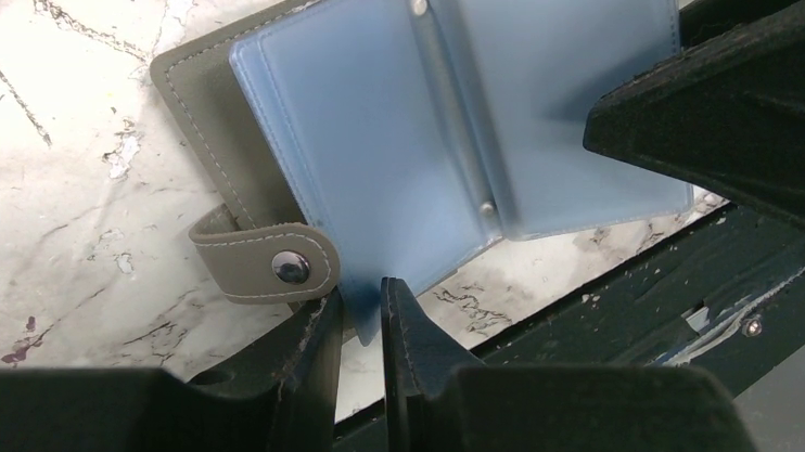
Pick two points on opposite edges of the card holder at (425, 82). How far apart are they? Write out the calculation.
Physical size ~ 10.5 cm
Edges: (292, 192), (676, 31)
Size in pixels = sqrt((676 - 292)**2 + (192 - 31)**2) = 416 px
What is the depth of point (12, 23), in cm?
10.9
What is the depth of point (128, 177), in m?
0.126
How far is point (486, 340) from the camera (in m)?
0.194
